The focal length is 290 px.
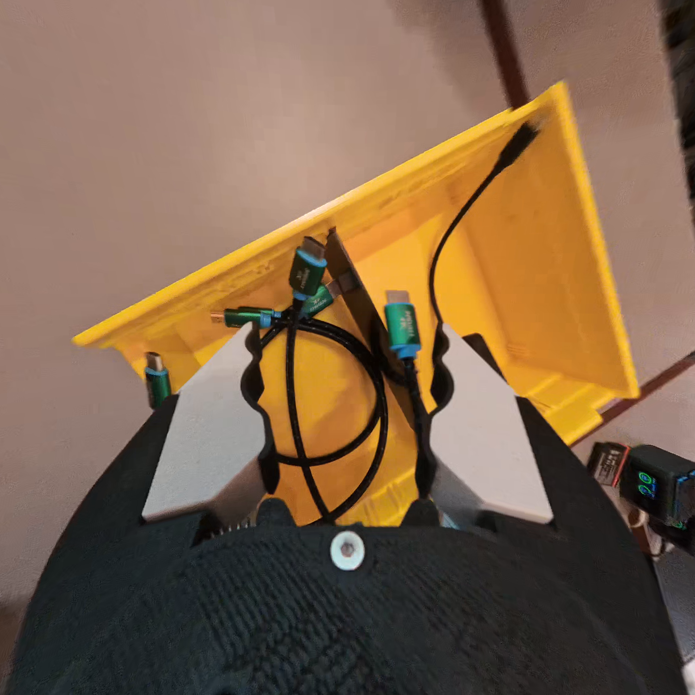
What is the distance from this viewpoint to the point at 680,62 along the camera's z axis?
1085 mm

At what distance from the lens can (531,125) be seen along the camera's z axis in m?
0.174

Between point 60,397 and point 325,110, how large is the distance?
0.301 m

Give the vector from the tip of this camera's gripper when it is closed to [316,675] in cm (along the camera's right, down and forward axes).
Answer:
(-0.4, 5.7, -11.5)

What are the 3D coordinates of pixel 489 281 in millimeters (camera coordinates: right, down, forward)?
(134, -62, 276)

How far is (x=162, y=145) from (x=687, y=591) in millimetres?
893

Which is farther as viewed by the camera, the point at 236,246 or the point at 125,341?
the point at 236,246

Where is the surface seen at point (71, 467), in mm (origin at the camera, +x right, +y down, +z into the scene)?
(-222, 96, 234)

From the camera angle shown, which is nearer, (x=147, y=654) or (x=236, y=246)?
(x=147, y=654)

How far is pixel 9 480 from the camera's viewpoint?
0.741 feet

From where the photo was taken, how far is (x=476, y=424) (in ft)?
0.257

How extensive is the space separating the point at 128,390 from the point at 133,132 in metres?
0.189

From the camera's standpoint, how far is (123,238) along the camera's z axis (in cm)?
21.4

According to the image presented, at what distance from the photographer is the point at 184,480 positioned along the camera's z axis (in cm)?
6.4

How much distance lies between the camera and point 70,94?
0.633 ft

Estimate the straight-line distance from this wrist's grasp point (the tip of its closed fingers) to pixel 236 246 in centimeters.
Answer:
13.6

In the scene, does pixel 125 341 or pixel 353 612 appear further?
pixel 125 341

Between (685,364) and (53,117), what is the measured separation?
682 millimetres

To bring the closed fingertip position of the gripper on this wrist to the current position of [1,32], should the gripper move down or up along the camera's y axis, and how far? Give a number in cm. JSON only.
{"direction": "up", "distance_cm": 18.0}

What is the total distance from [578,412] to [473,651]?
0.240m

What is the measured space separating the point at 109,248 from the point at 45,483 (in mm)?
193

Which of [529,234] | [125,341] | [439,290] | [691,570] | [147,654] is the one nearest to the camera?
[147,654]

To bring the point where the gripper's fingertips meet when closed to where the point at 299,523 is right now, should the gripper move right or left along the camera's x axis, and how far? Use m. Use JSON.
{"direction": "left", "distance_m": 0.047}

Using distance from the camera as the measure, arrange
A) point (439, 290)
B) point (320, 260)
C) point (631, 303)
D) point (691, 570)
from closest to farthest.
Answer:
point (320, 260) → point (439, 290) → point (631, 303) → point (691, 570)

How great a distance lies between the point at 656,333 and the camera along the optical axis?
34.5 cm

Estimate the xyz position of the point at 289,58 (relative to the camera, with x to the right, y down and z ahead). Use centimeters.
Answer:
(-4.3, -21.4, 21.6)

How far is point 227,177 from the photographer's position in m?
0.222
